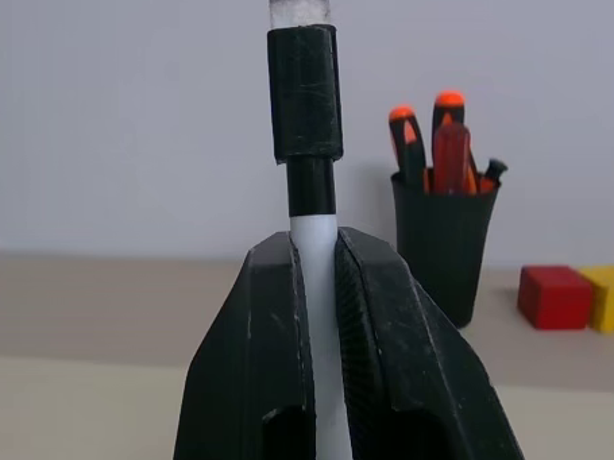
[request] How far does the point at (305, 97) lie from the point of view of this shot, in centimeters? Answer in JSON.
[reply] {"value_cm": 9.7}
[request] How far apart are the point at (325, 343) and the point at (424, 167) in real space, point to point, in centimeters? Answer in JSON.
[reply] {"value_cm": 35.1}
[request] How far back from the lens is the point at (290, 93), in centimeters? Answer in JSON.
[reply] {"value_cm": 9.7}
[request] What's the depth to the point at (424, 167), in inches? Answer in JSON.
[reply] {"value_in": 16.9}
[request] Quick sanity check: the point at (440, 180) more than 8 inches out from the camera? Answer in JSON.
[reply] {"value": true}
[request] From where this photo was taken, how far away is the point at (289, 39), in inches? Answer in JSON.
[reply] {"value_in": 3.8}
